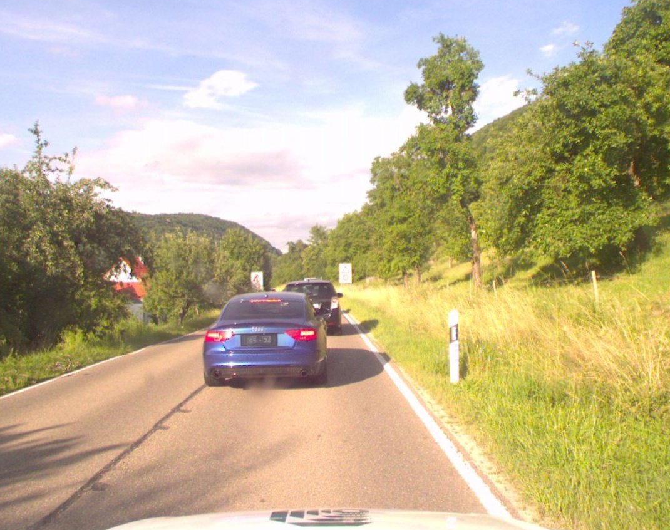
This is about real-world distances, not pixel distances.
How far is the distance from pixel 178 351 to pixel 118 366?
236 centimetres

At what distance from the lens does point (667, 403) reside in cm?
519

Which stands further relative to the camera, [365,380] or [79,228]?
[79,228]

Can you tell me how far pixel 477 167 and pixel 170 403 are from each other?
17251mm

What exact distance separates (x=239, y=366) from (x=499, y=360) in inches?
157

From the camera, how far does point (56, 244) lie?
71.1ft

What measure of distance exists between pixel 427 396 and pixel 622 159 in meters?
14.9

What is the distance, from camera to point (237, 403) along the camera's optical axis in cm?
768

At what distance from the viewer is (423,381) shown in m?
8.84

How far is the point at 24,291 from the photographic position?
20.5 meters

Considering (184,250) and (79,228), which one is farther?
(184,250)

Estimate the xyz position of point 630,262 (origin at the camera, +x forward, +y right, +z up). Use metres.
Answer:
(19.37, 9.15, 0.06)

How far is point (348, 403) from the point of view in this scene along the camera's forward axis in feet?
24.8

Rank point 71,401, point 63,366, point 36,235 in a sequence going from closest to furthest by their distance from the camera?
point 71,401
point 63,366
point 36,235

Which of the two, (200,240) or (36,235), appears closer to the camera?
(36,235)

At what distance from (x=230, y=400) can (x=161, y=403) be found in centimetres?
90

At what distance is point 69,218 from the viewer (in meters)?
20.0

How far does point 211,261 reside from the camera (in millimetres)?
41584

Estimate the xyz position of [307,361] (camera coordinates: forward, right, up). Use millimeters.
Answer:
(8153, -393, -1288)

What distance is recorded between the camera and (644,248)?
19686 millimetres

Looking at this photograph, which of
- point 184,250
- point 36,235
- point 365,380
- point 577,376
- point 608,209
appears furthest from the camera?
point 184,250

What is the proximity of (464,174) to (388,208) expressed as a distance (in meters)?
14.1

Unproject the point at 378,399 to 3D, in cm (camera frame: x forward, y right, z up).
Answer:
(780, 54, -171)
